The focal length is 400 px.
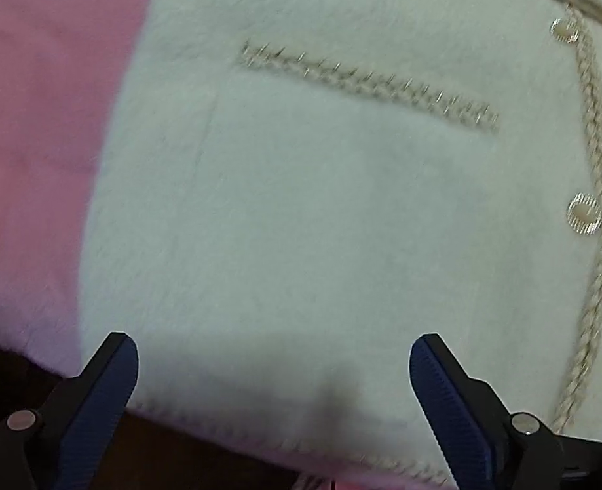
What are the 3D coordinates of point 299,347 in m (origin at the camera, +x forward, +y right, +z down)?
(0.180, -0.001, 0.047)

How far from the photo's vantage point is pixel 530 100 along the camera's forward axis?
18.3cm

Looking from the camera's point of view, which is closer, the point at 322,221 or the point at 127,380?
the point at 127,380

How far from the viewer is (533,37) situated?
0.19 m

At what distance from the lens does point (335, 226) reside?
18.2 centimetres

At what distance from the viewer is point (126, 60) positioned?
0.630ft

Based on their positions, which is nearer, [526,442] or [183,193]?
[526,442]

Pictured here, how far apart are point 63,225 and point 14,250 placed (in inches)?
1.53

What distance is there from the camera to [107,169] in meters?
0.19

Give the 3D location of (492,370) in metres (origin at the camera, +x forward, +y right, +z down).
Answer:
(0.171, 0.092, 0.060)

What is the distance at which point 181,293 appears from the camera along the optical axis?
18.3cm

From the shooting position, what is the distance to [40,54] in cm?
19.6

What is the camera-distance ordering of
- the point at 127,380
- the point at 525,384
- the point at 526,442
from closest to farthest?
1. the point at 526,442
2. the point at 127,380
3. the point at 525,384

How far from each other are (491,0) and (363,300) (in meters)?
0.19

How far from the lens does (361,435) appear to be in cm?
17.7

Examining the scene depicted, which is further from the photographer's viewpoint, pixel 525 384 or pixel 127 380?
pixel 525 384

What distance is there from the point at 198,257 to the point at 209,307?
24 millimetres

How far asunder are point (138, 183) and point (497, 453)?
18.4 cm

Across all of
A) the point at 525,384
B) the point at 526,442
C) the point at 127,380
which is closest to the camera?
the point at 526,442

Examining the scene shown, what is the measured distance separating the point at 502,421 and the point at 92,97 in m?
0.23

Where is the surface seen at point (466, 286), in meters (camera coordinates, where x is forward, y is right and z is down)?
(0.176, 0.077, 0.020)

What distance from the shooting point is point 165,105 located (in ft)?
0.62

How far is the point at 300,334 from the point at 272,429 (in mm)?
50
